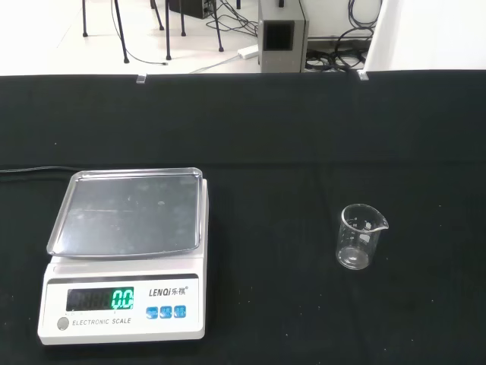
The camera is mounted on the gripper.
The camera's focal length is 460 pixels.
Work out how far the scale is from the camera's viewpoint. Around 22.1 in.
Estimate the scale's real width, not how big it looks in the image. Around 7.4 in.
